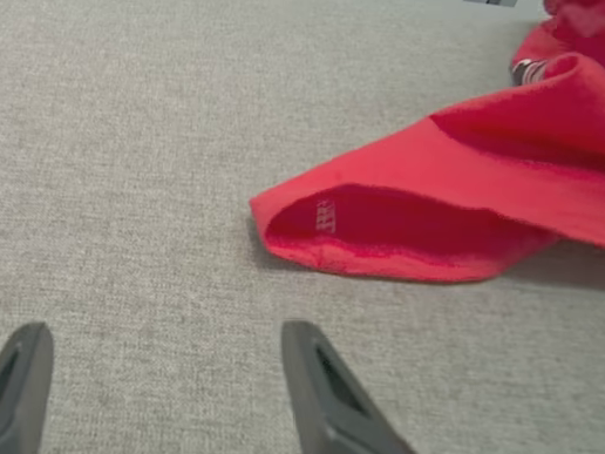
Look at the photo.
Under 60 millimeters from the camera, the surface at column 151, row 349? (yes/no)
No
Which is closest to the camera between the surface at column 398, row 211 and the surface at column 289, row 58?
The surface at column 398, row 211
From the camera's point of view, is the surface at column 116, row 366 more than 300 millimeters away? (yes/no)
No
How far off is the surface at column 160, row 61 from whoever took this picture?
274 millimeters
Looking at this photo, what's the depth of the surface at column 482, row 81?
306 millimeters
